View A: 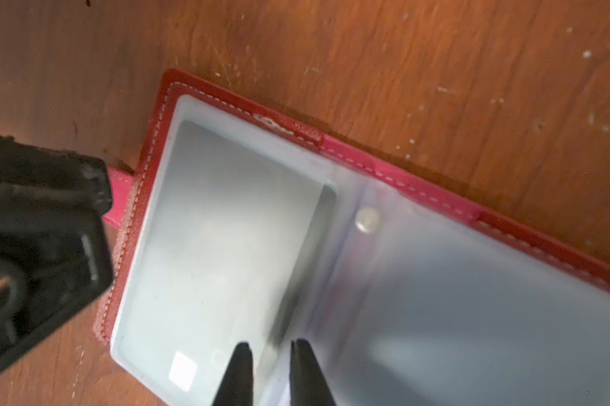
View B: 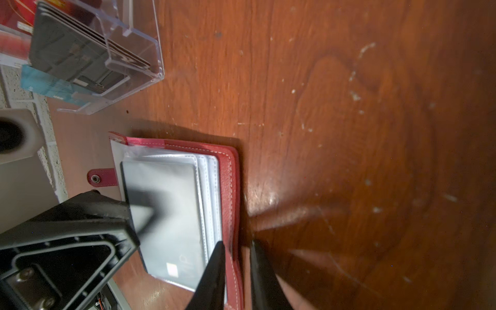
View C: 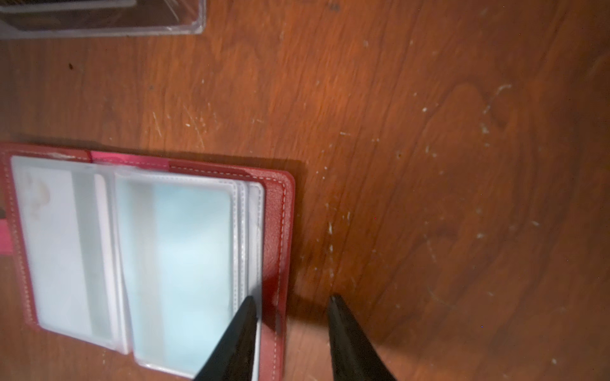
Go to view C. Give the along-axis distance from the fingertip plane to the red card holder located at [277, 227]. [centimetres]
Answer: 1.2
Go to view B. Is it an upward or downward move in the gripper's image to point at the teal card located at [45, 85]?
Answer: up
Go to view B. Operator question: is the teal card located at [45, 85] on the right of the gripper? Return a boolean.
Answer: false
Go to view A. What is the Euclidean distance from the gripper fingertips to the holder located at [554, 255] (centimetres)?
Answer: 7.3
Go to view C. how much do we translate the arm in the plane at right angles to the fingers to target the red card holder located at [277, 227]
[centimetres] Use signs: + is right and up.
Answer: [-0.5, +3.2]
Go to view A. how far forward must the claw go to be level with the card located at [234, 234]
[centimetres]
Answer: 2.7
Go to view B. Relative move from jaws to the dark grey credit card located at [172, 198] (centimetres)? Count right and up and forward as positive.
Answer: [-3.8, +1.6, +2.1]
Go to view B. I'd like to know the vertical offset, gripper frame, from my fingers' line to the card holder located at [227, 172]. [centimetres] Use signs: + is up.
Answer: +3.7
